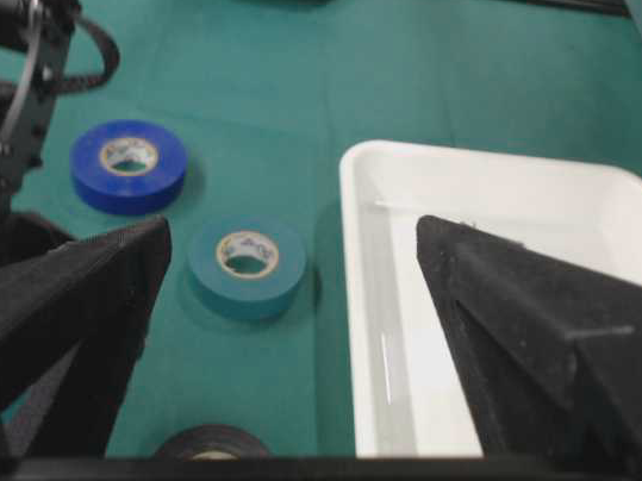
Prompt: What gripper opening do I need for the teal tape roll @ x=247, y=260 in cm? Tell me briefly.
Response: Just about 6.6 centimetres.

